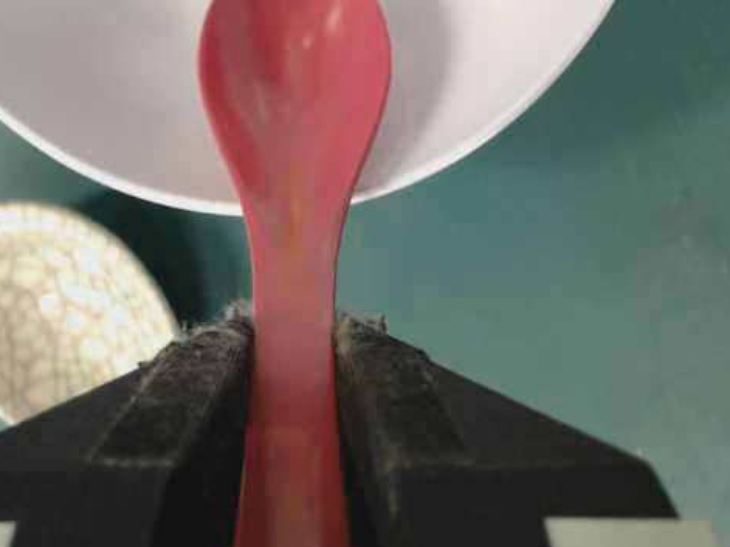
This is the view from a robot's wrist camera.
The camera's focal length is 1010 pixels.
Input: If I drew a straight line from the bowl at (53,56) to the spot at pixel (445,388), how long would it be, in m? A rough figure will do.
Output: 0.13 m
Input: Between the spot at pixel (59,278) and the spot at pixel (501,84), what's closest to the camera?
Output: The spot at pixel (501,84)
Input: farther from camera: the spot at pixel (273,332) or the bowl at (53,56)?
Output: The bowl at (53,56)
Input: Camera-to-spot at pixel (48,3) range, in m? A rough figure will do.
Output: 0.20 m
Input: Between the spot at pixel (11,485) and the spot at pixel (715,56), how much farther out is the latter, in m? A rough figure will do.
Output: 0.15 m
